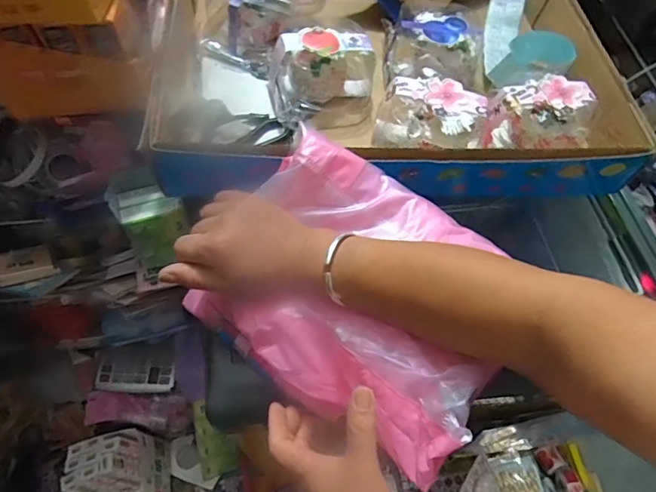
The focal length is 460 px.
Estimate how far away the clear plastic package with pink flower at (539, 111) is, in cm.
56.5
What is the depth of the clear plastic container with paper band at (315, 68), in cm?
56.6
